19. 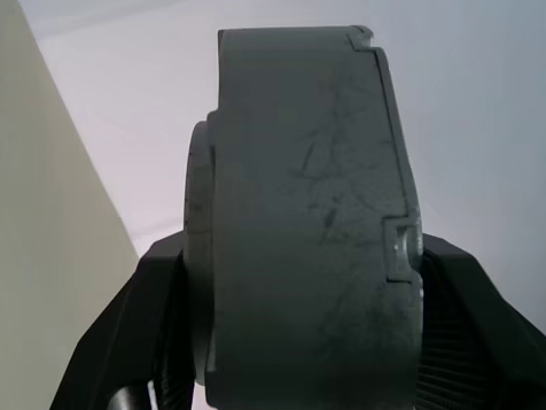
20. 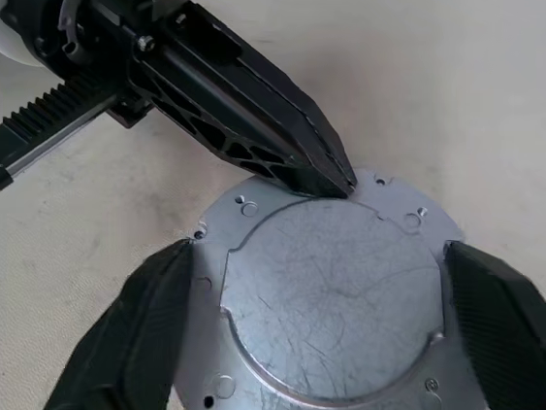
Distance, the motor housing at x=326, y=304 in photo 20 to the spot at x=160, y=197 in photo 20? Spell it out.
nine centimetres

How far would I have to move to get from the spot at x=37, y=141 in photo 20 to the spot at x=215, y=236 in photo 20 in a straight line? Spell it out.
five centimetres

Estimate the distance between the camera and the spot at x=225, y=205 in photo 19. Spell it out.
seven centimetres

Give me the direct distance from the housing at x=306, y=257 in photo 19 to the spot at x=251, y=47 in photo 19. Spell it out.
five centimetres

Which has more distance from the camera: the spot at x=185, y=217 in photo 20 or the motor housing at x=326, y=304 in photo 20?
the spot at x=185, y=217 in photo 20

